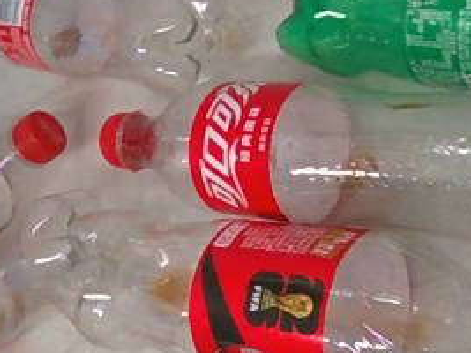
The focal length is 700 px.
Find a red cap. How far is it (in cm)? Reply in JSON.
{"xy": [37, 133], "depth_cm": 41.5}
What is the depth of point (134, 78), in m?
0.405
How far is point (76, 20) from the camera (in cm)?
40.6
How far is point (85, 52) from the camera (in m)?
0.418
